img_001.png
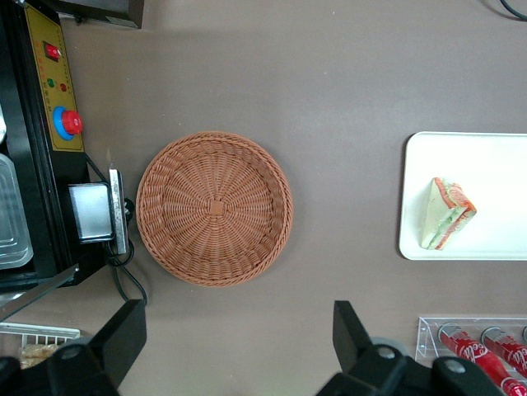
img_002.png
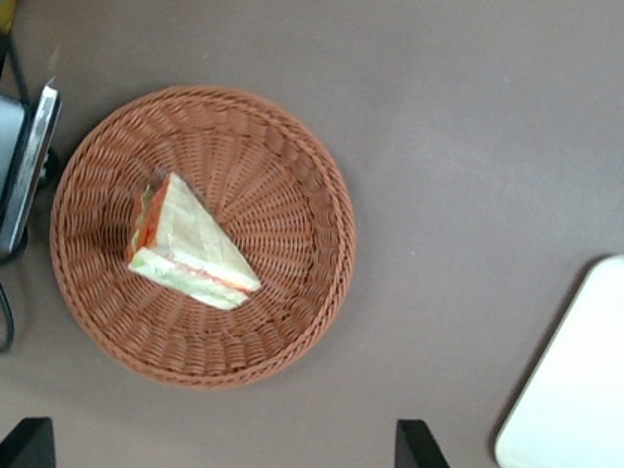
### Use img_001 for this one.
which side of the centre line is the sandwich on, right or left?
right

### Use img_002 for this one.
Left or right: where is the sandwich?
left

